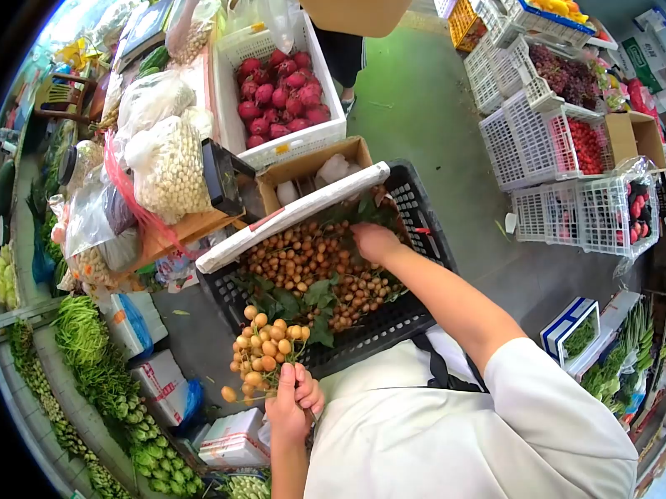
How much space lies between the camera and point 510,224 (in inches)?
51.17

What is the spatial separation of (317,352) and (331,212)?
0.36 metres

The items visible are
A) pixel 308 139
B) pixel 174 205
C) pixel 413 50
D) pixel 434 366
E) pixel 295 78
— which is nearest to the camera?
pixel 434 366

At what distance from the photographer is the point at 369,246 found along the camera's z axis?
55.5 centimetres

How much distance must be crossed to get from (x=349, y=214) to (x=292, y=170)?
28.3 centimetres

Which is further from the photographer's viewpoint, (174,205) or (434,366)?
(174,205)

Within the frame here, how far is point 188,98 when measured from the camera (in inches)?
22.25

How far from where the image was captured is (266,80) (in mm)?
862

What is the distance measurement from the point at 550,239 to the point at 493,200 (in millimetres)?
460

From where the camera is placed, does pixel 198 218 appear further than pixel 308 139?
No

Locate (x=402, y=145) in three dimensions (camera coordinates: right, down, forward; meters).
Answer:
(0.381, -0.592, 1.329)

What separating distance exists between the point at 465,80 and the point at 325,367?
73.09 inches

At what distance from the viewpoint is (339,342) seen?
599 millimetres

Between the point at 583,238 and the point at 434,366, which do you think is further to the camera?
the point at 583,238

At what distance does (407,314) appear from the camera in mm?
568

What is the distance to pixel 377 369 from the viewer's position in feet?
1.30

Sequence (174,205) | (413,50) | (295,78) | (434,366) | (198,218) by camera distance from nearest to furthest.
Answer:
(434,366), (174,205), (198,218), (295,78), (413,50)

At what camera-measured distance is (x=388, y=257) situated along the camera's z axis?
1.721 ft

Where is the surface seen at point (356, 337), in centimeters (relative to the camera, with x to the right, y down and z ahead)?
(5.2, 20.8, 57.8)

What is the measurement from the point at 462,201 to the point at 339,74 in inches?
39.96

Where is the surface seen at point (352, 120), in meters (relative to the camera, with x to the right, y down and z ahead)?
(0.093, -0.739, 1.329)

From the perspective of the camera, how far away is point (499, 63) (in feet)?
3.06

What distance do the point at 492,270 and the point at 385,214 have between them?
1.19 m
